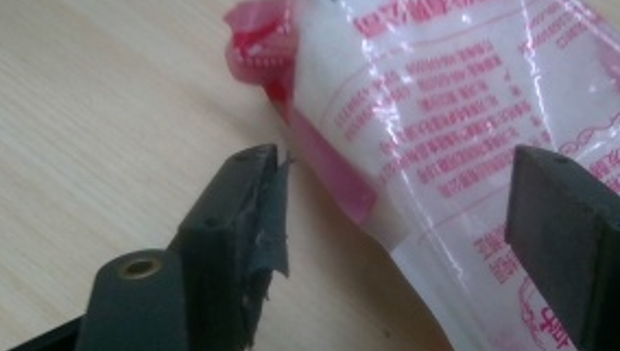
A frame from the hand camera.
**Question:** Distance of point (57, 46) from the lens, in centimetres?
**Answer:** 18 cm

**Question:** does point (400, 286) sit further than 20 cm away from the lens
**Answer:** Nope

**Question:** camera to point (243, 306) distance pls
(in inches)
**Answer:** 3 in

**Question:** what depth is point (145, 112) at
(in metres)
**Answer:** 0.17 m

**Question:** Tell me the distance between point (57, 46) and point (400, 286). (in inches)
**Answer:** 6 in

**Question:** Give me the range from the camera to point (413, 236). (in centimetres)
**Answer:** 12 cm

